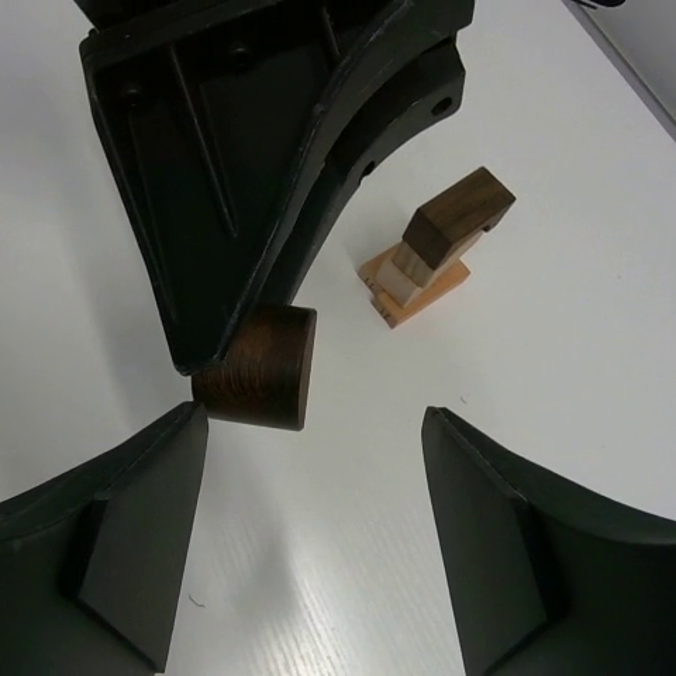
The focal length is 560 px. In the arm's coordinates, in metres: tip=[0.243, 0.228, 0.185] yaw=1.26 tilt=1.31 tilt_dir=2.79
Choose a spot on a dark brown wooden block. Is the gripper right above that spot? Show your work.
Dark brown wooden block: pixel (471, 207)
Going straight down, the gripper lands at: (309, 426)
Offset right in the image ≈ 0.108 m
Offset up in the image ≈ 0.165 m
Image right, in the arm's axes = (cos(yaw), sin(yaw)) = (cos(1.26), sin(1.26)) = (0.306, 0.952)
Image up, in the arm's axes = (-sin(yaw), cos(yaw)) = (-0.952, 0.306)
Move = offset right × image right + offset up × image up = 0.108 × (0.306, 0.952) + 0.165 × (-0.952, 0.306) = (-0.124, 0.153) m
Goal = tip + move = (0.243, 0.228) + (-0.124, 0.153) = (0.119, 0.381) m
Length of the move = √((-0.124)² + 0.153²) = 0.197 m
Lined up (within 0.02 m)? 0.197 ≥ 0.02, so no
